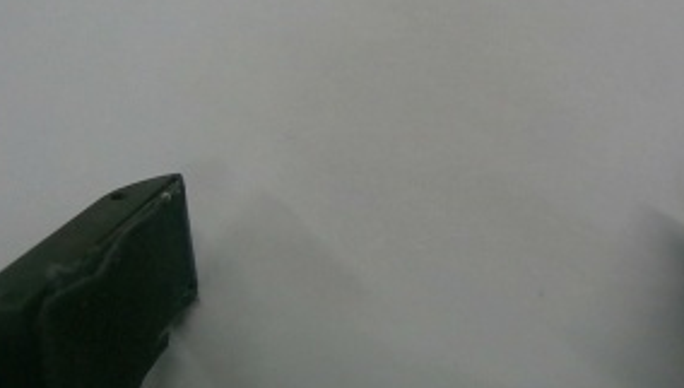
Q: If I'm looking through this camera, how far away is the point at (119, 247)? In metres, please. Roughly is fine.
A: 0.07
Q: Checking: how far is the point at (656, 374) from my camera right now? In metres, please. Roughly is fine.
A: 0.10
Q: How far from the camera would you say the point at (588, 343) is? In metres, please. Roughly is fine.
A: 0.10
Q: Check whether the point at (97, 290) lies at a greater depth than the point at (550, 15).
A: no
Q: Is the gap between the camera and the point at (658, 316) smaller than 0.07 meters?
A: no
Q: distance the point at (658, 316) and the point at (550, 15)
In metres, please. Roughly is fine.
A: 0.07
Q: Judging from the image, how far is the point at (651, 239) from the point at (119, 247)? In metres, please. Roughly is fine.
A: 0.10
